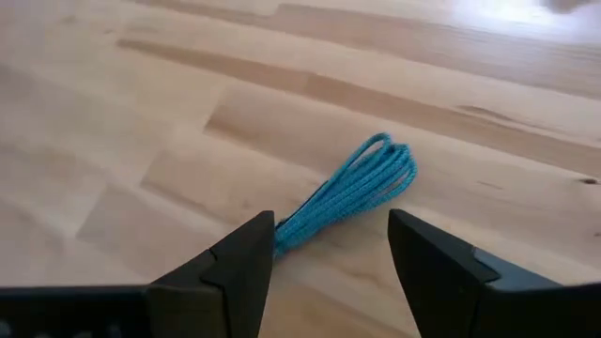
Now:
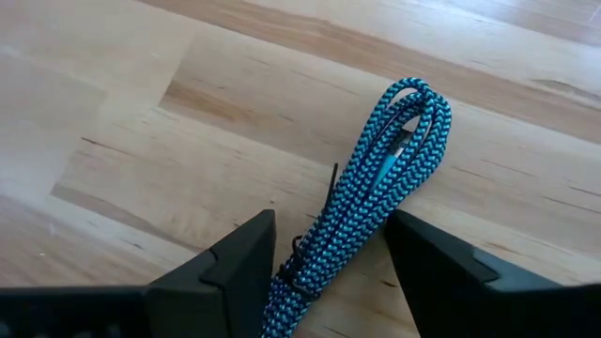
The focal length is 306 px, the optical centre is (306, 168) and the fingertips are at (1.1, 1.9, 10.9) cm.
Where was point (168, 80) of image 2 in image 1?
[208, 116]
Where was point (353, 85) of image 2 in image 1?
[331, 115]
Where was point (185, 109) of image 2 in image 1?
[219, 134]
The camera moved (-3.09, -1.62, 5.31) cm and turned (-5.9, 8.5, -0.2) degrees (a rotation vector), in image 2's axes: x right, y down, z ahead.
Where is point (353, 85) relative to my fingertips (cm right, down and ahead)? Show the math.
In image 1: (331, 115)
Lens distortion: small
Without the rotation = (331, 115) rotated by (5.9, -8.5, 0.2) degrees = (286, 82)
Disparity in x = 286 − 353 = -67 px
Pixels from centre = 286 − 306 = -20 px
Depth = (focal length × move right − pixels from centre × move ahead) / disparity = (306 × (-3.09) − (-20) × 5.31) / (-67) = (-945.54 − (-106.2)) / (-67) = -839.34 / (-67) = 12.5 cm
Right of the camera = (x − centre x) × depth / focal length = (353 − 306) × 12.5 / 306 = 1.9 cm
Down from the camera = (y − centre y) × depth / focal length = (85 − 168) × 12.5 / 306 = -3.4 cm
Offset = (right, down, depth) − fingertips = (1.9, -3.4, 12.5) − (1.1, 1.9, 10.9) = (0.8, -5.3, 1.6) cm
Would closing now pinch that exact spot? no
